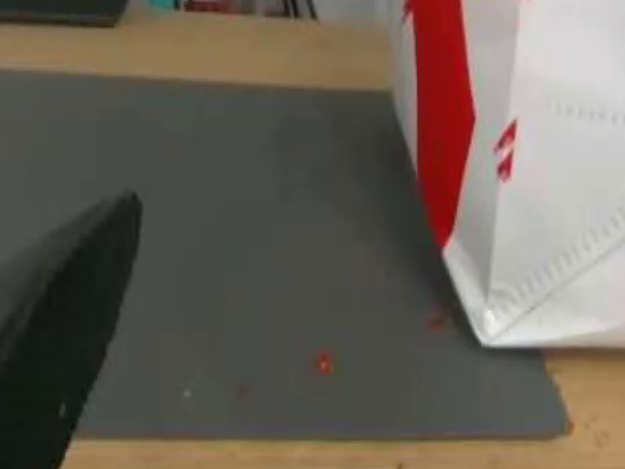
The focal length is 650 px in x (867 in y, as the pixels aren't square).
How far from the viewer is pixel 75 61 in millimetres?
652

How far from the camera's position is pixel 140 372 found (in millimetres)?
298

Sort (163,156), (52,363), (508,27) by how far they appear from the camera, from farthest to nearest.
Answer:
(163,156) > (508,27) > (52,363)

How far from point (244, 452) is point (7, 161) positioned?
0.921ft

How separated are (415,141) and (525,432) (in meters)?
0.141

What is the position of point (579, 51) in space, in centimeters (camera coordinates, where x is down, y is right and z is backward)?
(-5.9, 11.4, -26.9)

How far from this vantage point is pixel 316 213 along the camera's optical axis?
42.7 centimetres

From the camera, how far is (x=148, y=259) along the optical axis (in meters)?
0.371

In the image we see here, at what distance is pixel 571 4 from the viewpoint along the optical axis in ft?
0.867

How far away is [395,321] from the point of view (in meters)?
0.335

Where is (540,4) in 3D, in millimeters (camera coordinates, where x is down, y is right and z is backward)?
(-73, 97, -267)

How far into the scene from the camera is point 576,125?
0.911 feet

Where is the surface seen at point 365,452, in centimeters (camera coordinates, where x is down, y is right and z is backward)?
(6.7, 2.2, -26.7)

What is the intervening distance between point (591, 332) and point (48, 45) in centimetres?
59.0

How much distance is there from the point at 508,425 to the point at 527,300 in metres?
0.051

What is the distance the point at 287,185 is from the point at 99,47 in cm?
33.8

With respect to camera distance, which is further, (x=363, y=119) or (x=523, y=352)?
(x=363, y=119)

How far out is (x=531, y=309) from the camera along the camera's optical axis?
0.306 meters

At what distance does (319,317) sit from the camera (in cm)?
33.8

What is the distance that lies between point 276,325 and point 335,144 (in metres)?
0.221

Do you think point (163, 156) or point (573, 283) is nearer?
point (573, 283)

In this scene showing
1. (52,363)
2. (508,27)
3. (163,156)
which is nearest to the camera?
(52,363)

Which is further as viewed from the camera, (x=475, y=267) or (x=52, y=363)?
(x=475, y=267)
